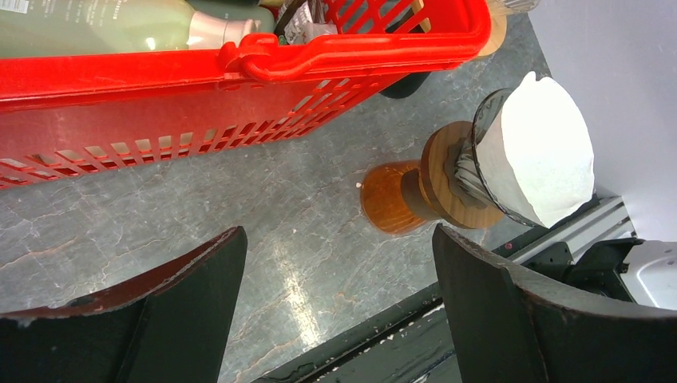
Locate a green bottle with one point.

<104, 24>

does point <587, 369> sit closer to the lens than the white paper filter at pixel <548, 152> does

yes

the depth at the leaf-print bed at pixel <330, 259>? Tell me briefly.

I can't tell, because I don't see any leaf-print bed.

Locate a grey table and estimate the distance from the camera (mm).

<160, 207>, 329 mm

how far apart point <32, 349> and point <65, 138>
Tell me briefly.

Point <65, 138> lies at a distance from point <32, 349> of about 193 mm.

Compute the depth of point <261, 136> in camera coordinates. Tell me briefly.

The camera is separated from point <261, 136> by 325 mm.

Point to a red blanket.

I can't answer that: there isn't a red blanket in the photo.

